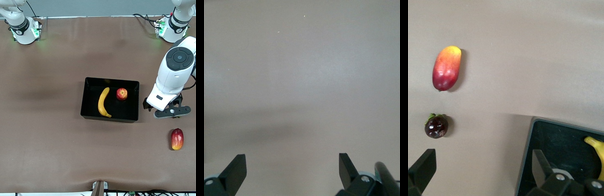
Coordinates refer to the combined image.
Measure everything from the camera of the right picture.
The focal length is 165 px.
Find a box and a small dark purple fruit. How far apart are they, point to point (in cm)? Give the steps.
Box: pixel (564, 149), depth ~ 42.2 cm
Small dark purple fruit: pixel (436, 125), depth ~ 42.0 cm
Offset across the image ~ 33.6 cm
Depth offset = 42.2 - 42.0 = 0.2 cm
Distance = sqrt(offset across the image**2 + depth offset**2) = sqrt(33.6**2 + 0.2**2) = 33.6 cm
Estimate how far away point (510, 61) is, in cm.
43.7
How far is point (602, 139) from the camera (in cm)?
40.6
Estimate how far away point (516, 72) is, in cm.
43.5
